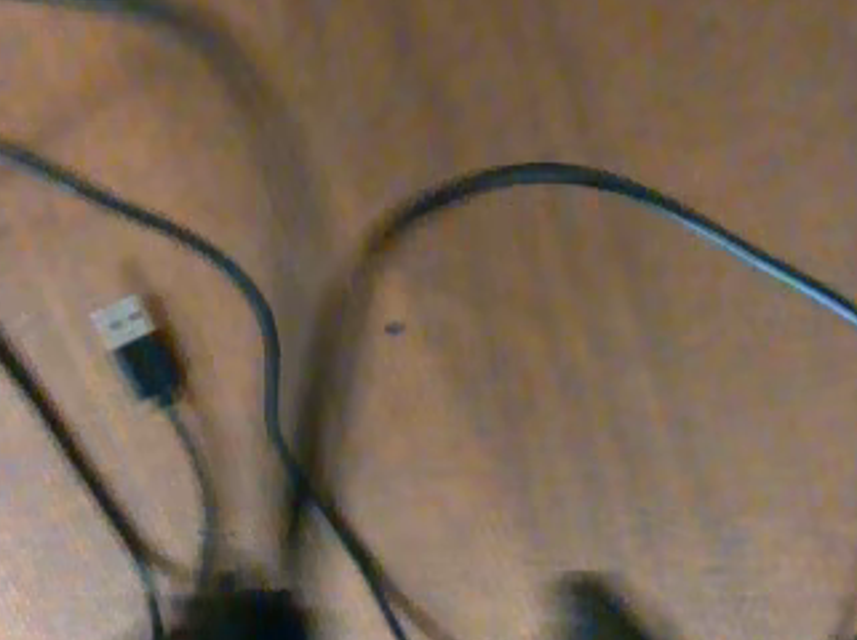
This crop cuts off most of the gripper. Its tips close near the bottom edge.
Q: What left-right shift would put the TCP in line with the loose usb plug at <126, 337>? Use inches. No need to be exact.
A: left: 4 inches
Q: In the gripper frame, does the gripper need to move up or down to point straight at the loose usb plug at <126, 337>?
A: down
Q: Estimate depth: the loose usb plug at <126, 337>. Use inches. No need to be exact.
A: 10 inches
